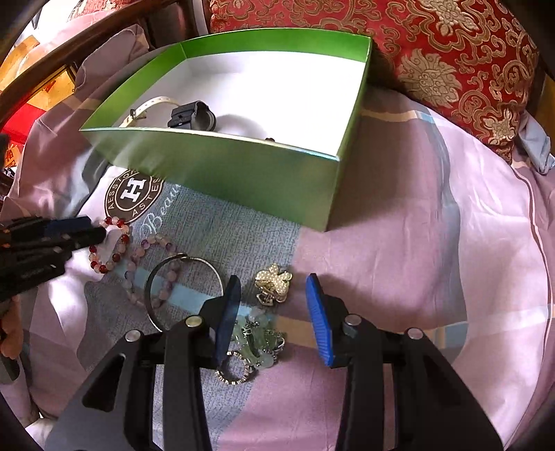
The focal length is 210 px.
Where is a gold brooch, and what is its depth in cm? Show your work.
Position in the image: (272, 284)
Opposite edges: (255, 279), (288, 289)
Apparent size = sqrt((288 - 255)^2 + (289 - 279)^2) = 34 px
True size: about 2.0 cm
Distance = focal length * true size / apparent size = 210 * 2.0 / 34 = 12.4 cm
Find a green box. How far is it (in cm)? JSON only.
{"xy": [291, 86], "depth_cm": 21.4}
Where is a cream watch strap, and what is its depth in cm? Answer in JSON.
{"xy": [137, 113], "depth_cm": 14.5}
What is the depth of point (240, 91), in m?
0.227
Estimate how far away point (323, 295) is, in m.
0.097
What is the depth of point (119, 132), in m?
0.119
